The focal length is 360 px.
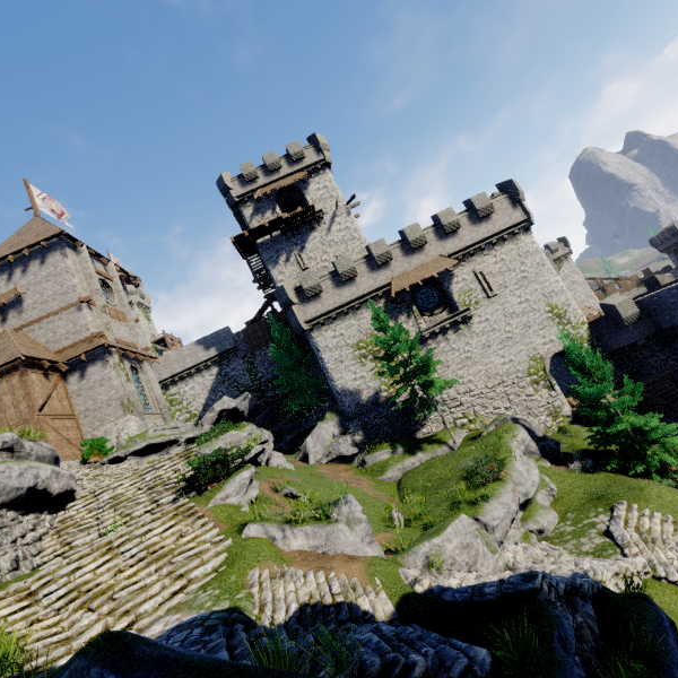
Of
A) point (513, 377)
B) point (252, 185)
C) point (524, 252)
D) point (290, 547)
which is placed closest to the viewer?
point (290, 547)

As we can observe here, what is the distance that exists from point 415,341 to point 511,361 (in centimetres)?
900

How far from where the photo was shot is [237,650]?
506cm

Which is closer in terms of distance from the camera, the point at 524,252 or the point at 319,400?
the point at 524,252

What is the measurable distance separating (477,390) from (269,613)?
2246 centimetres

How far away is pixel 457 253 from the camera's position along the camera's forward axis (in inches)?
1122

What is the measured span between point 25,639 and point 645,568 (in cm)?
1601

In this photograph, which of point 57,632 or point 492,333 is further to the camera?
point 492,333

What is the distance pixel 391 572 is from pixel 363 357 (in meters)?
18.7

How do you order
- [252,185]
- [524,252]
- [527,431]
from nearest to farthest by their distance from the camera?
[527,431] → [524,252] → [252,185]

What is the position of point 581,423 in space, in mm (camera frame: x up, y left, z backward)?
(-5912, -17059, -25339)

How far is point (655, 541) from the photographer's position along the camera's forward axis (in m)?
12.4

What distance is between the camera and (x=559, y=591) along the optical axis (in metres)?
7.01

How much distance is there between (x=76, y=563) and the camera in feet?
29.3

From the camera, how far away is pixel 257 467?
19140mm

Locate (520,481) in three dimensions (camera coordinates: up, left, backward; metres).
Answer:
(-6.32, -8.03, -15.91)

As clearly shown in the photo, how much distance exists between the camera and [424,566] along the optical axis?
998 centimetres

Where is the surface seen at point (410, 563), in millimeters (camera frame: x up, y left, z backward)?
(-6253, -2009, -10009)

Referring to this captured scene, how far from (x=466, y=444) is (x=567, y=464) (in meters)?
5.44

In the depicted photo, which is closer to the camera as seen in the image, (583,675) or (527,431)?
(583,675)

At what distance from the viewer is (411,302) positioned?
91.7ft

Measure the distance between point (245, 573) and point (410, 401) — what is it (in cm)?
1702

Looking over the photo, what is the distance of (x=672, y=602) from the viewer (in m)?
10.2
